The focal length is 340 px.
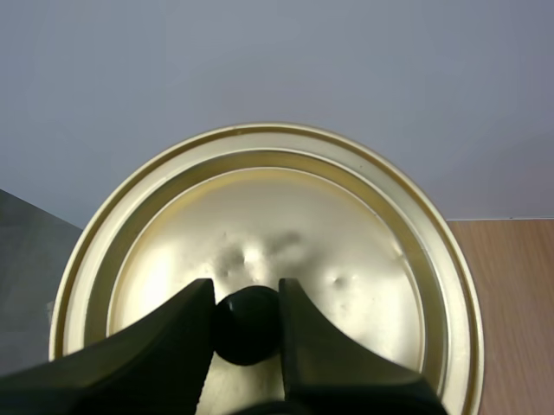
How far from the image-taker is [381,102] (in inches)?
9.29

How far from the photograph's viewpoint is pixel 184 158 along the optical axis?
0.16 meters

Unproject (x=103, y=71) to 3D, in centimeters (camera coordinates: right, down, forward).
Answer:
(-12.1, -9.1, 22.4)

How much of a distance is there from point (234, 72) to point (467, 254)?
0.32 metres

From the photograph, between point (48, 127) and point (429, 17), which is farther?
point (48, 127)

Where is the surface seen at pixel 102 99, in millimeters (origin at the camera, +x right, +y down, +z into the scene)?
(-136, -81, 251)

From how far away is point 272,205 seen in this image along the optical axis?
0.518 ft

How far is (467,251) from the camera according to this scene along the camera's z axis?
1.245 ft

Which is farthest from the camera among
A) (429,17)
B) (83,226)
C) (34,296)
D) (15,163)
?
(34,296)

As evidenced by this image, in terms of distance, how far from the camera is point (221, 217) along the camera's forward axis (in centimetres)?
15.8

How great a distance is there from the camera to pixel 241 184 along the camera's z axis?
162 millimetres

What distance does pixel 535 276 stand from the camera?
352 mm

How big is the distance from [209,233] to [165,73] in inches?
5.07

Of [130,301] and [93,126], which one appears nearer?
[130,301]

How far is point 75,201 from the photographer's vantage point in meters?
0.43

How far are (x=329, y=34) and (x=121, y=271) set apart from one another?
0.17 metres

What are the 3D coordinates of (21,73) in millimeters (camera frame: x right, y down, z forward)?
(-182, -92, 231)

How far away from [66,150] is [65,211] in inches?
7.38

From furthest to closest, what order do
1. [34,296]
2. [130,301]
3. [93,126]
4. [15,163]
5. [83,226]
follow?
[34,296] > [83,226] > [15,163] > [93,126] > [130,301]

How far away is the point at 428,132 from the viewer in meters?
0.26

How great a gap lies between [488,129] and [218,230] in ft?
0.73

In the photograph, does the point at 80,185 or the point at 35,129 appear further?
the point at 80,185

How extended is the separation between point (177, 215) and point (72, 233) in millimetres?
1631
